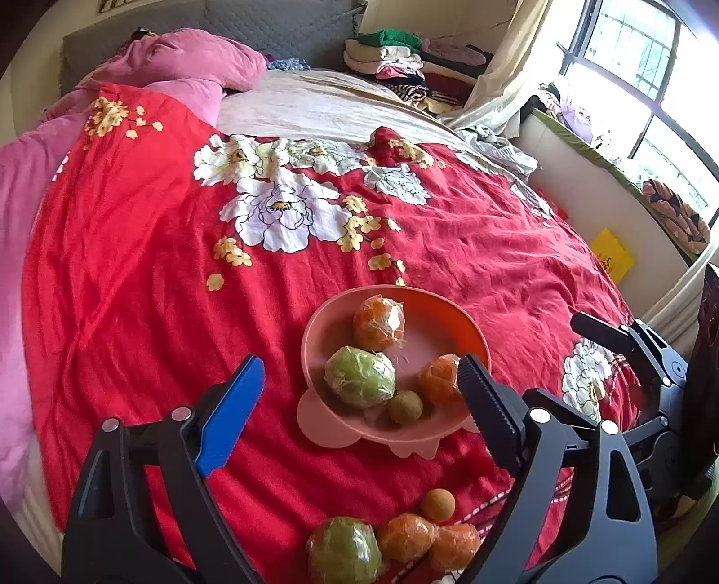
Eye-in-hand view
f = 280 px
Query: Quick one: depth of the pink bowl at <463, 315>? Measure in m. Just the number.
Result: 0.240
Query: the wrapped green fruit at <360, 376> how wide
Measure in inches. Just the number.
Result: 2.0
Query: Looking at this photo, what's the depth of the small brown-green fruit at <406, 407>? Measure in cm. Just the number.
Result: 18.4
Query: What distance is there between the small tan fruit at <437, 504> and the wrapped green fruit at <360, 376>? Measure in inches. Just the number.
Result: 4.4
